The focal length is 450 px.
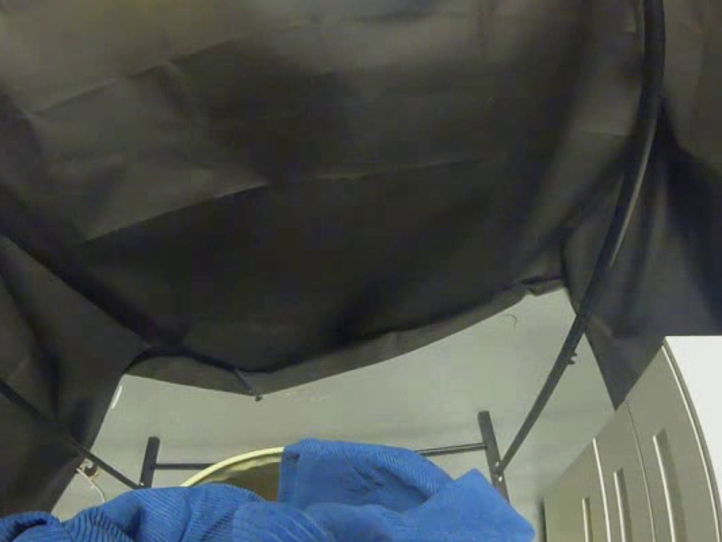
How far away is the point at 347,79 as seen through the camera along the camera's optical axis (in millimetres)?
785

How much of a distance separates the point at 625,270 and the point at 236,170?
3.502 feet

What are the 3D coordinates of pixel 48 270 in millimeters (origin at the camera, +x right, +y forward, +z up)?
(-834, 954, 48)

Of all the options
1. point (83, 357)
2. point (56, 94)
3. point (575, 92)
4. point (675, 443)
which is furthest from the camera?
point (83, 357)

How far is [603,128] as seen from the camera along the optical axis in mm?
918

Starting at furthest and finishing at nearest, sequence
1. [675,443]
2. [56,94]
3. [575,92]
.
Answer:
1. [575,92]
2. [56,94]
3. [675,443]

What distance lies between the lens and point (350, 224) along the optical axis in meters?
0.961

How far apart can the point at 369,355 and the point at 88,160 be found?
89.0cm

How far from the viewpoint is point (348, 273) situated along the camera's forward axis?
1.029 metres

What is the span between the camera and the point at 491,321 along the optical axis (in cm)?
122.6

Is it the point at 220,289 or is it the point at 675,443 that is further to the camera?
the point at 220,289

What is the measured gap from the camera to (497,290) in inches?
47.86

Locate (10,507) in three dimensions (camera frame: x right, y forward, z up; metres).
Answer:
(-0.891, 0.660, -0.622)

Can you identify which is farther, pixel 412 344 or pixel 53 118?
pixel 412 344

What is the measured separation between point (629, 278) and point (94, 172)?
4.617ft

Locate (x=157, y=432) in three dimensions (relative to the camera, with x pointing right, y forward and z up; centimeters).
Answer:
(-52.4, 95.0, -45.5)

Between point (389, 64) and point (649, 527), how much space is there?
93.8 cm

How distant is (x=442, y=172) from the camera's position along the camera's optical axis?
92.4 cm

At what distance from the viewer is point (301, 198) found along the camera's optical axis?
91.2 cm

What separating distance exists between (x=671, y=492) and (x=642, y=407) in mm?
135

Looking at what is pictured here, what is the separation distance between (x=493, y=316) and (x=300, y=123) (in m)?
0.813

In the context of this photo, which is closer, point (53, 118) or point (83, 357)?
point (53, 118)

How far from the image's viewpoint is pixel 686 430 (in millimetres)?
326
